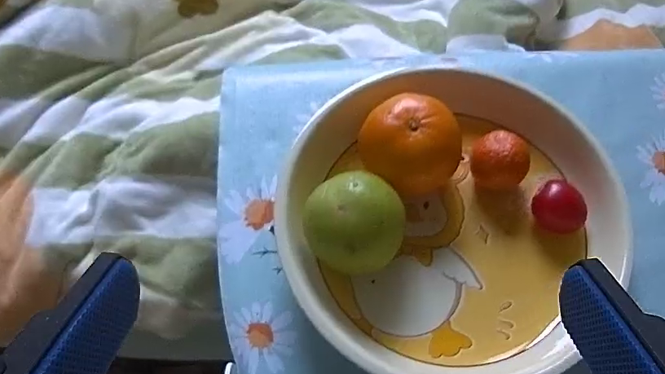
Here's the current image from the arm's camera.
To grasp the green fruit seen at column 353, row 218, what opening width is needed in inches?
2.0 inches
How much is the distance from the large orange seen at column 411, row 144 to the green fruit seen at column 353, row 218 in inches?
2.1 inches
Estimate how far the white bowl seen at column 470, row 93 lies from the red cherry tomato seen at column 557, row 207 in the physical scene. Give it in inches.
3.7 inches
